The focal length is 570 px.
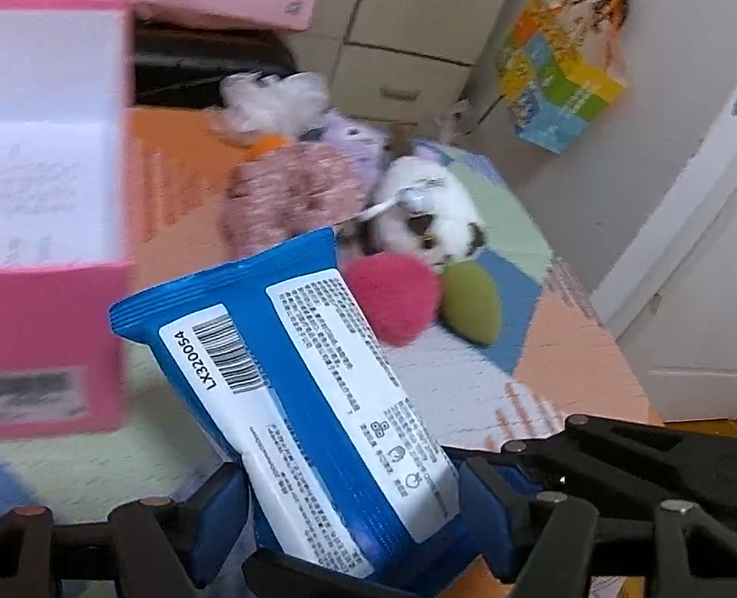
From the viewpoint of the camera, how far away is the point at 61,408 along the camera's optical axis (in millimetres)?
213

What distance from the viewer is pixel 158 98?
87.2cm

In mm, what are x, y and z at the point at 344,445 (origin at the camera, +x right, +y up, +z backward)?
(-6, -39, -151)

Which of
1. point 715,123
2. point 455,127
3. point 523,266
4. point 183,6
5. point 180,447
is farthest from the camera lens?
point 455,127

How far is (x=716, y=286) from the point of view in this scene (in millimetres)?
997

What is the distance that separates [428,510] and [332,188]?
25.0cm

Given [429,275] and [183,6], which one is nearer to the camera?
[429,275]

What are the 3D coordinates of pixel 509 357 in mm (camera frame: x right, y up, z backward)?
(94, -38, -375)

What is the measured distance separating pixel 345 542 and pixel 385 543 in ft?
0.04

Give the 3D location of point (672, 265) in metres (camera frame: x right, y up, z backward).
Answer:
(0.555, 0.069, -0.946)

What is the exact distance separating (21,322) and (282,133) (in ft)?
1.01

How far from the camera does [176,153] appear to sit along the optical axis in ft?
1.37

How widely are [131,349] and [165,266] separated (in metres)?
0.07

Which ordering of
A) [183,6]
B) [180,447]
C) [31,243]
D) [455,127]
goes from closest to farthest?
[180,447]
[31,243]
[183,6]
[455,127]

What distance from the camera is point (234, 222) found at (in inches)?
13.90

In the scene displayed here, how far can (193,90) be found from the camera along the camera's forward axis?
34.83 inches

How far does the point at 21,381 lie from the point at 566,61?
0.95 m

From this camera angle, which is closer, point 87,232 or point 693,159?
point 87,232

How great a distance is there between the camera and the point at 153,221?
0.36 meters

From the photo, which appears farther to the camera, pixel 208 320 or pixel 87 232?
pixel 87 232

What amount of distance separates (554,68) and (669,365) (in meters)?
0.72

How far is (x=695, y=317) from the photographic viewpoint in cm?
106.3

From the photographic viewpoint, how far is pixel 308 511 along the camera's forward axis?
139 mm
